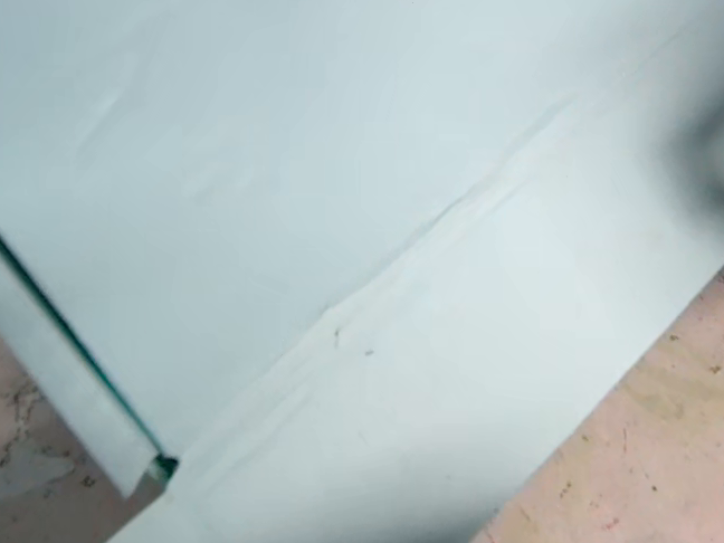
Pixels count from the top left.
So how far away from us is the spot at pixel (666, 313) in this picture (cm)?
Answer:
13.6 cm
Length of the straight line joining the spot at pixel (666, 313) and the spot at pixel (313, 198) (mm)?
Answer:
69 mm
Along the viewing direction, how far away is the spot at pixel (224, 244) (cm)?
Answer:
11.8 cm
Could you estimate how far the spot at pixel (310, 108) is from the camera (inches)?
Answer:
5.0 in
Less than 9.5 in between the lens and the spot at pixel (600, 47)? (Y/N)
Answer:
Y
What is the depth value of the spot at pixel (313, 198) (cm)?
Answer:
12.3 cm
